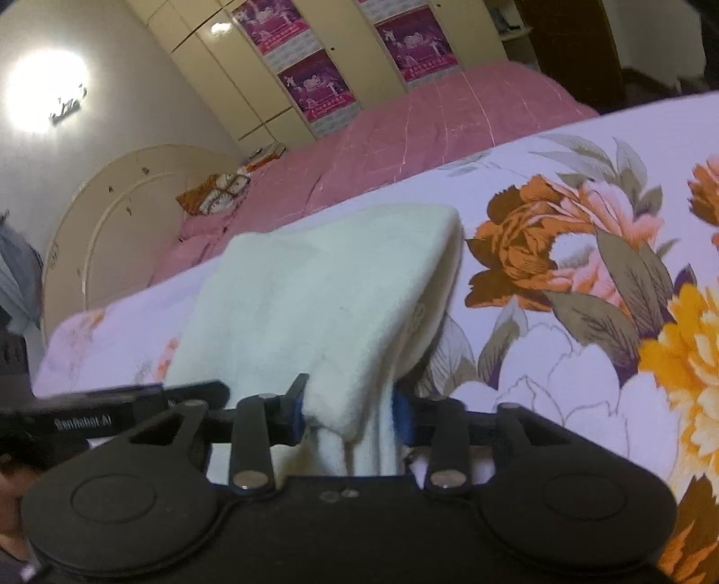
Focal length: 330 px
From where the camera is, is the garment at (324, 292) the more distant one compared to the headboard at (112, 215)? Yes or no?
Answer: No
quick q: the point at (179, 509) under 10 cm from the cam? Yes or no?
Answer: Yes
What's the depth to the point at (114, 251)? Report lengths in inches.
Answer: 51.4 in
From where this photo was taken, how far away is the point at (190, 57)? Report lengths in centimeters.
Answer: 173.1 cm
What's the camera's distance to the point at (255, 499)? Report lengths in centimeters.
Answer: 5.2 cm
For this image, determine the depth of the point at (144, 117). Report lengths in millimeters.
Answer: 1541 mm
